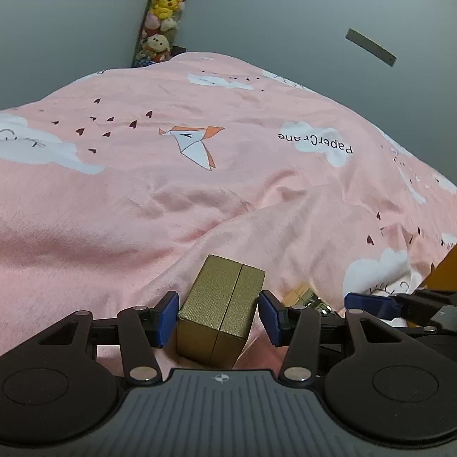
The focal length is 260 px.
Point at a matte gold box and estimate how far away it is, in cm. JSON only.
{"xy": [220, 309], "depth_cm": 13.9}
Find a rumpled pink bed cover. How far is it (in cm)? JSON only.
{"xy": [185, 197], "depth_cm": 25.9}
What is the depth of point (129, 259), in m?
0.184
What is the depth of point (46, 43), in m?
0.768
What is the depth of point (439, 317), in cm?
10.9
